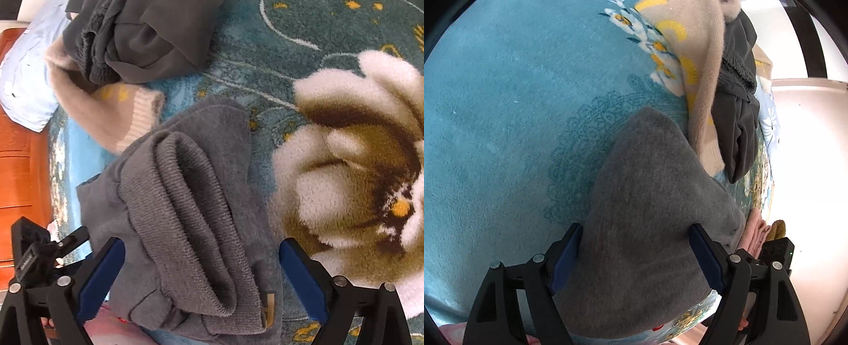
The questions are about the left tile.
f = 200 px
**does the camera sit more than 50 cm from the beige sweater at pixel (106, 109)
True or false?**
false

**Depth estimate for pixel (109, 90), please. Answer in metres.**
about 0.255 m

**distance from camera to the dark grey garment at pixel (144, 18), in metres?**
about 0.153 m

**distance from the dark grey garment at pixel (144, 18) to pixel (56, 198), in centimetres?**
about 80.0 cm

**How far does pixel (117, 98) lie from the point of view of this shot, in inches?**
about 9.4 in

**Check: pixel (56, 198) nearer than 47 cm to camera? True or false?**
false

